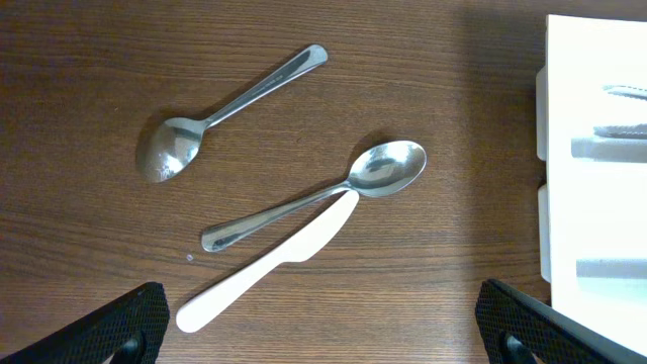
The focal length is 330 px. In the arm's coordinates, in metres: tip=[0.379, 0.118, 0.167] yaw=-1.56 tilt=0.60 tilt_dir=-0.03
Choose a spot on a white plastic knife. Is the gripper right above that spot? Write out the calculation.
White plastic knife: pixel (297, 249)
Where the gripper would land: (316, 253)
Error right in the image ~ -0.015 m
Error up in the image ~ 0.003 m
Image right, in the arm's axes = (cos(yaw), sin(yaw)) = (cos(-1.56), sin(-1.56)) = (0.011, -1.000)
Image up, in the arm's axes = (-sin(yaw), cos(yaw)) = (1.000, 0.011)
Move = error right * image right + error up * image up = -0.015 * (0.011, -1.000) + 0.003 * (1.000, 0.011) = (0.003, 0.015) m
Goal = tip + move = (0.379, 0.118) + (0.003, 0.015) = (0.382, 0.133) m
Length of the move = sqrt(0.003**2 + 0.015**2) = 0.015 m
Lined up (within 0.02 m)? 0.015 < 0.02, so yes
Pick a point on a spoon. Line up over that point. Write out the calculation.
Spoon: pixel (387, 167)
Where the gripper would land: (316, 253)
Error right in the image ~ 0.059 m
Error up in the image ~ 0.072 m
Image right, in the arm's axes = (cos(yaw), sin(yaw)) = (cos(-1.56), sin(-1.56)) = (0.011, -1.000)
Image up, in the arm's axes = (-sin(yaw), cos(yaw)) = (1.000, 0.011)
Move = error right * image right + error up * image up = 0.059 * (0.011, -1.000) + 0.072 * (1.000, 0.011) = (0.073, -0.058) m
Goal = tip + move = (0.379, 0.118) + (0.073, -0.058) = (0.452, 0.060) m
Length of the move = sqrt(0.073**2 + (-0.058)**2) = 0.093 m
Lined up before the move (within 0.02 m)? 0.093 >= 0.02, so no
